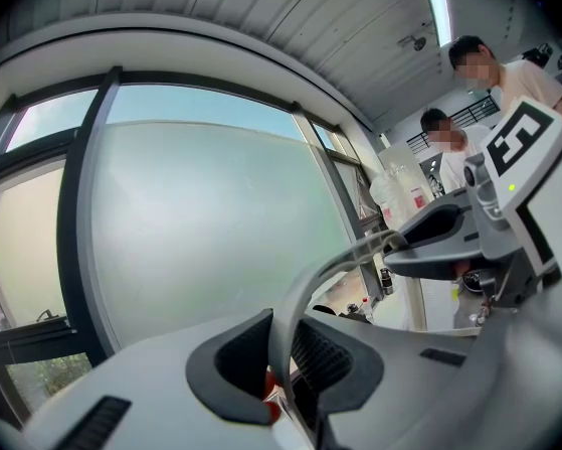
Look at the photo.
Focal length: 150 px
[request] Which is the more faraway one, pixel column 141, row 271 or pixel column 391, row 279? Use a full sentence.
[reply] Between pixel column 141, row 271 and pixel column 391, row 279, the greater distance from the camera belongs to pixel column 391, row 279.
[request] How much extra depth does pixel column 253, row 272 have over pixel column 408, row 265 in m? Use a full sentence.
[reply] Pixel column 253, row 272 is farther from the camera than pixel column 408, row 265 by 0.571 metres.
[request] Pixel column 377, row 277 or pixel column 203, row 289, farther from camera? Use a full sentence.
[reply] Of the pair pixel column 377, row 277 and pixel column 203, row 289, the one farther out is pixel column 377, row 277.
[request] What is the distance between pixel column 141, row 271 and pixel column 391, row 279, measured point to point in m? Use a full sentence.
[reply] The distance from pixel column 141, row 271 to pixel column 391, row 279 is 1.740 metres.
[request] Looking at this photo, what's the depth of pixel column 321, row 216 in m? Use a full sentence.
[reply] From the viewpoint of this photo, pixel column 321, row 216 is 1.122 metres away.
